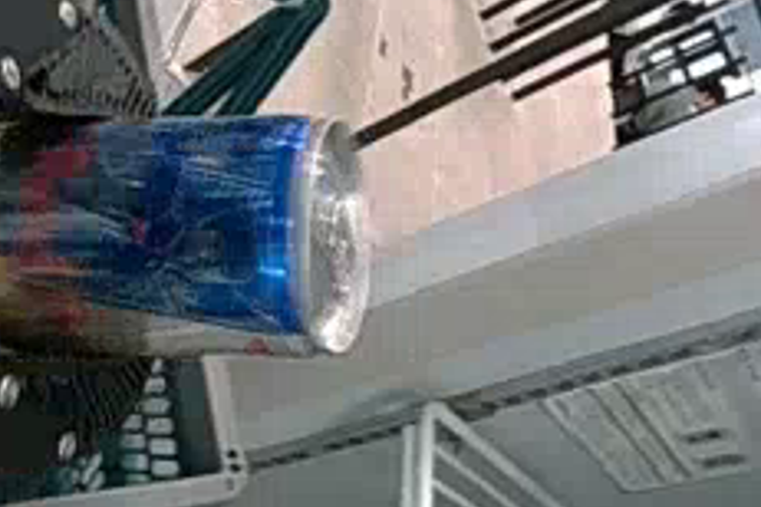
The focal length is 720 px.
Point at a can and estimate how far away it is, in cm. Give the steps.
Pixel: (100, 238)
Edges: (76, 123), (80, 353)
Size in the image = sqrt((80 - 76)**2 + (353 - 123)**2) = 230 px
True size ~ 4.9 cm
Distance = focal length * true size / size in the image = 720 * 4.9 / 230 = 15.3 cm
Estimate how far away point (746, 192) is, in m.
0.26
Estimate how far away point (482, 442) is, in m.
0.38
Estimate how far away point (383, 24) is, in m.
2.03
